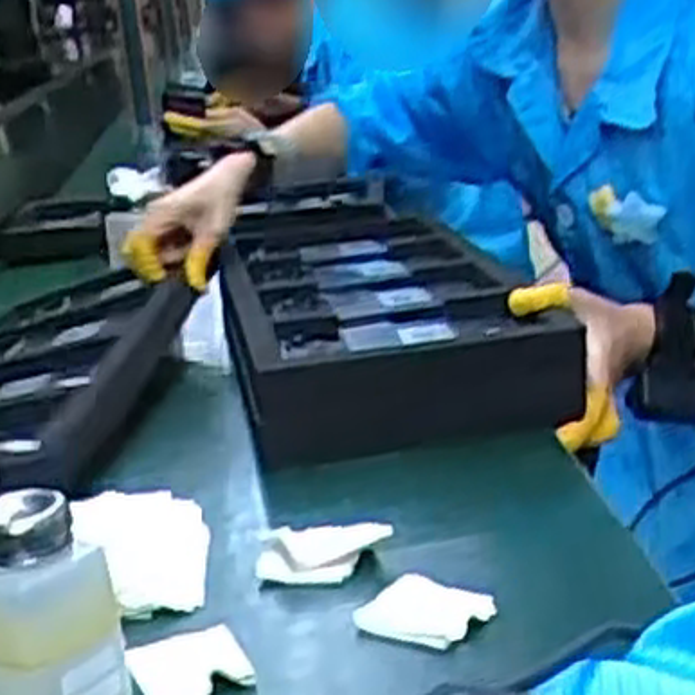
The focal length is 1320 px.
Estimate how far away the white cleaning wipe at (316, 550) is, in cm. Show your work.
Edges: (262, 541), (393, 533)
Actual span ≈ 6.9 cm
Span in pixels = √((393 − 262)² + (541 − 533)²) = 131 px
Depth = focal length × actual span / span in pixels = 1320 × 6.9 / 131 = 69.5 cm
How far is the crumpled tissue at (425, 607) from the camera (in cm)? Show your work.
Edges: (353, 622), (497, 609)
Actual span ≈ 7.0 cm
Span in pixels = √((497 − 353)² + (622 − 609)²) = 145 px
Depth = focal length × actual span / span in pixels = 1320 × 7.0 / 145 = 63.7 cm
